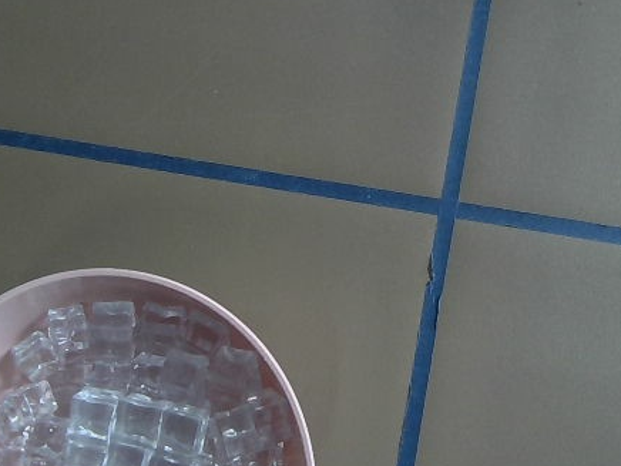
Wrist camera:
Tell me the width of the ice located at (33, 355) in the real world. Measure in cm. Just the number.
2.3

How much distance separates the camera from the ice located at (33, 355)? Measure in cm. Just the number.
35.3

